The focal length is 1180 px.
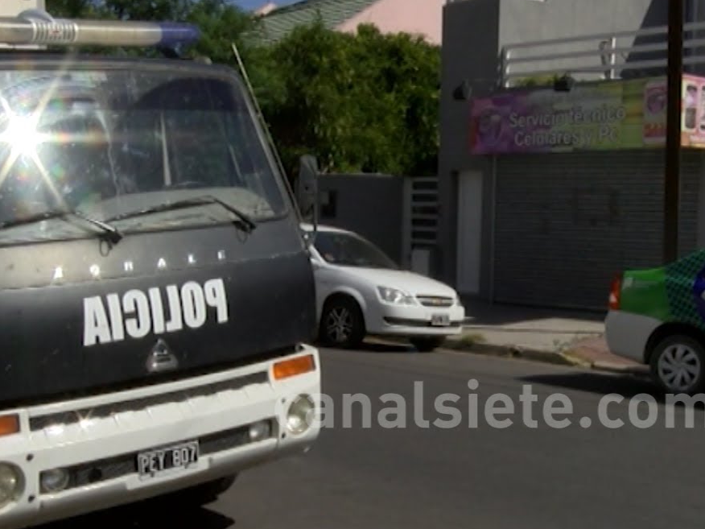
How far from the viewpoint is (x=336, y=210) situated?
76.4 ft

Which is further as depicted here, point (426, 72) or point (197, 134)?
point (426, 72)

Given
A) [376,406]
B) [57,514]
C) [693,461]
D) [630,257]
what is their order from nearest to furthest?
1. [57,514]
2. [693,461]
3. [376,406]
4. [630,257]

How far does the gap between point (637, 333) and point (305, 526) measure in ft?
19.0

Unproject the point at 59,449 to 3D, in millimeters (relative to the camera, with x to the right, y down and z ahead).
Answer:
(-1240, 782, 4972)

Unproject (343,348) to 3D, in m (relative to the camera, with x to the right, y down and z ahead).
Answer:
(-0.11, 1.01, 14.35)

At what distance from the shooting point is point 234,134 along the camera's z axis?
6122 millimetres

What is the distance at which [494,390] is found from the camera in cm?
1131

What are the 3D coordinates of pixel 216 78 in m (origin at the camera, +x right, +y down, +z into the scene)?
(-0.71, -0.97, 6.16)

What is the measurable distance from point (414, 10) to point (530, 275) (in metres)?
19.7

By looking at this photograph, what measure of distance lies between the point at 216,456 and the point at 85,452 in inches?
30.2

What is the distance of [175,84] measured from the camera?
5.96 m

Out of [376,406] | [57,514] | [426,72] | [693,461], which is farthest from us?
[426,72]

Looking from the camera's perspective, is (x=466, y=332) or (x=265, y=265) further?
(x=466, y=332)

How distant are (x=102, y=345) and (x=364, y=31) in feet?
81.6

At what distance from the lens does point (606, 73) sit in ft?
61.2

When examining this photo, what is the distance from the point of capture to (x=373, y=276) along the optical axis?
47.2 feet

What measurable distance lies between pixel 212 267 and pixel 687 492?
3564 millimetres

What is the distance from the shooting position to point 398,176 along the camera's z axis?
2250 centimetres

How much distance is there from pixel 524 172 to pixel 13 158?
14.1 m

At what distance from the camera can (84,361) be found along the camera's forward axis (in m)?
5.08

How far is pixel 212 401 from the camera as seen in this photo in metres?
5.58

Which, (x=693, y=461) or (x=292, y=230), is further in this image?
(x=693, y=461)
